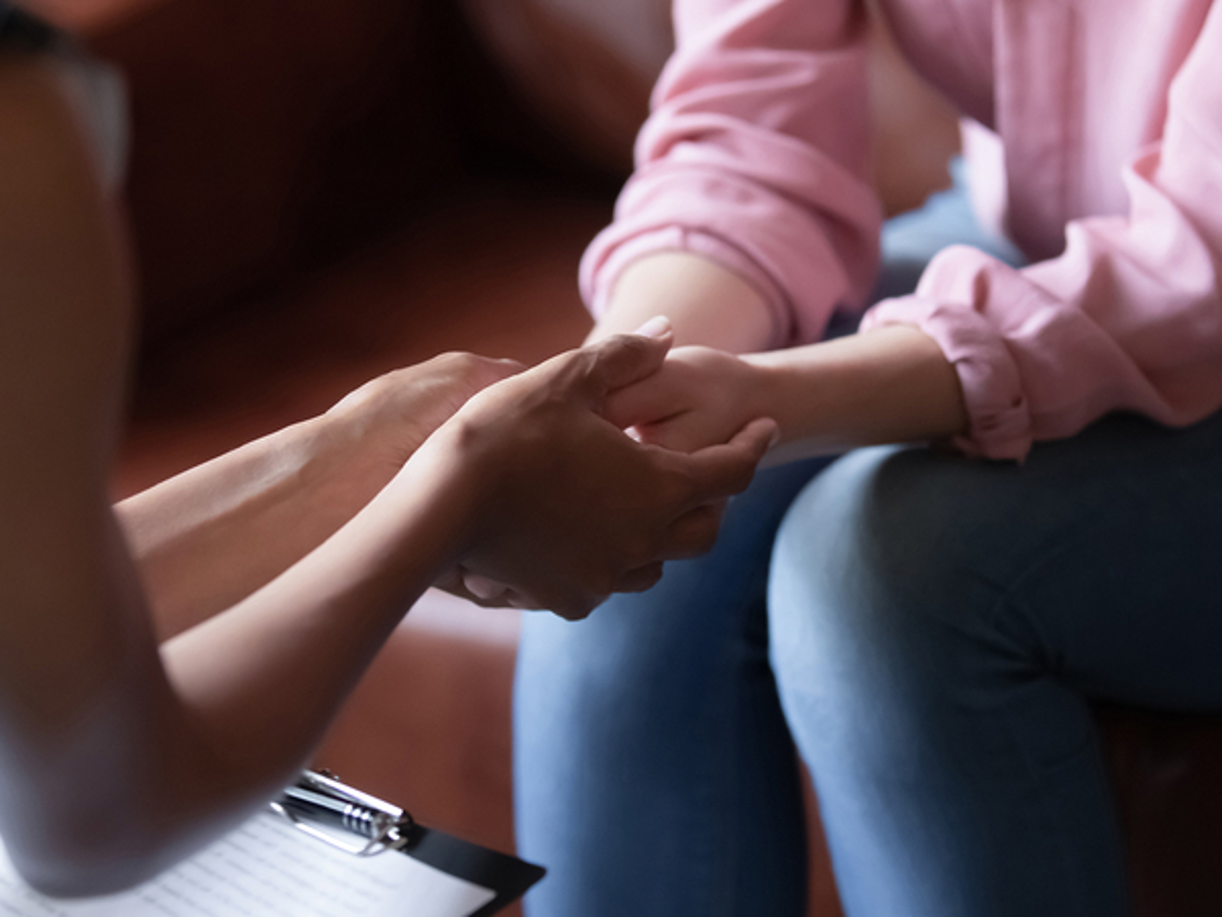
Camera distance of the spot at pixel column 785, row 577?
112.6 cm
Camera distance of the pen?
98.3 cm
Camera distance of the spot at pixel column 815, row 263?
128.8 cm
